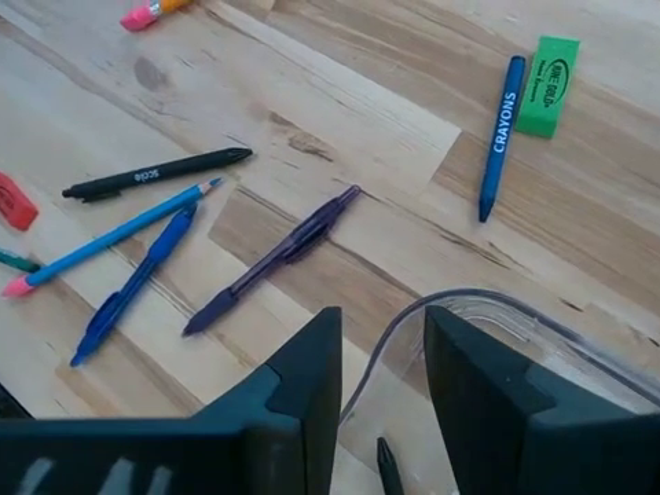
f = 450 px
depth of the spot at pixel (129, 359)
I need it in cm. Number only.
30.1
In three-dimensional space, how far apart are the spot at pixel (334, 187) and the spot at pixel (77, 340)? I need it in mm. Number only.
211
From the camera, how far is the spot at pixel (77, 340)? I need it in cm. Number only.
31.6
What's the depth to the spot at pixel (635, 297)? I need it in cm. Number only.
21.1
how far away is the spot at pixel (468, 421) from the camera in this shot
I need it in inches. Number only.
3.0
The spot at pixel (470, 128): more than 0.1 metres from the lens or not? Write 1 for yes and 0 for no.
1
